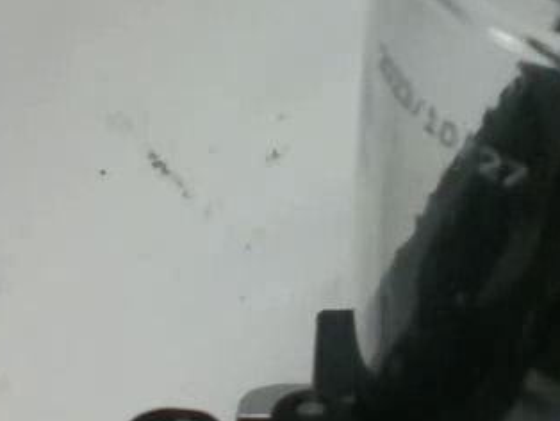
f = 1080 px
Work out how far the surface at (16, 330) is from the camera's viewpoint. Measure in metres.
0.482
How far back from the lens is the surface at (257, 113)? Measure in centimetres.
46.9
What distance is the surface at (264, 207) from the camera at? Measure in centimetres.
44.2
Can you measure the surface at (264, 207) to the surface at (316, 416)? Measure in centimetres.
30.9
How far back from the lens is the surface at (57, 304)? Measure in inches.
18.8
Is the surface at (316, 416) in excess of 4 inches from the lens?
yes
